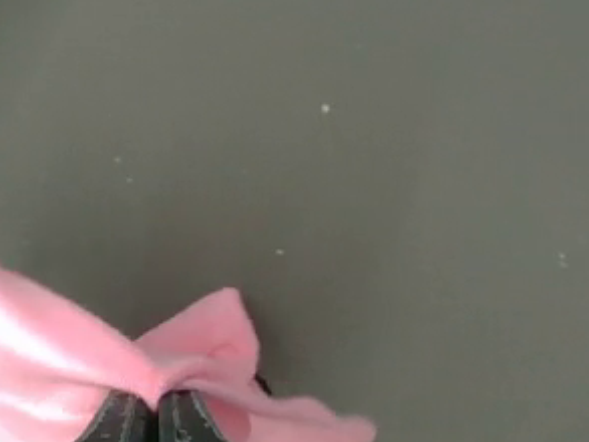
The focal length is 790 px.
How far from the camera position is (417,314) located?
1.616ft

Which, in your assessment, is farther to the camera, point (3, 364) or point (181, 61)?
point (181, 61)

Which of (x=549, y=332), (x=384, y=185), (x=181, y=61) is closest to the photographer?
(x=549, y=332)

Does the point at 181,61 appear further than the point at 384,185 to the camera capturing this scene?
Yes

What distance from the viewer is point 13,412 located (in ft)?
0.46

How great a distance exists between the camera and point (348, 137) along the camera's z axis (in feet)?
1.79

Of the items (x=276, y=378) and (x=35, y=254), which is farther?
(x=35, y=254)

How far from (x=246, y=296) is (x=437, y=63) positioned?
201 mm

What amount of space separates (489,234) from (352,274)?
0.09 m

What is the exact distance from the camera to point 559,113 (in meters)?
0.52

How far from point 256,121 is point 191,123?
48 mm

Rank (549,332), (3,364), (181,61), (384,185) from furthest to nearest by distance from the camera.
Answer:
(181,61) → (384,185) → (549,332) → (3,364)

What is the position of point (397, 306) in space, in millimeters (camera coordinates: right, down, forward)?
(61, 53, 497)

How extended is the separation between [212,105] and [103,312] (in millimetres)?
169

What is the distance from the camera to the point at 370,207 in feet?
1.72

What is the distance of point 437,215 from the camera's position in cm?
51.3

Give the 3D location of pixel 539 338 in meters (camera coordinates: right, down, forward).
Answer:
(0.139, 0.068, 0.474)

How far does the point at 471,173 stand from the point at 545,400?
14.6 cm

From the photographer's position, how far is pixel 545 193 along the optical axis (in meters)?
0.50

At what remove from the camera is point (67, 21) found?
63.8 cm

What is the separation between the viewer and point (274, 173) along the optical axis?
0.55m

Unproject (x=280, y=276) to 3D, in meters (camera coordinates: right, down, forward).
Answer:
(-0.010, 0.037, 0.519)

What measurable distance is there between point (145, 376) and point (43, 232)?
1.540 ft
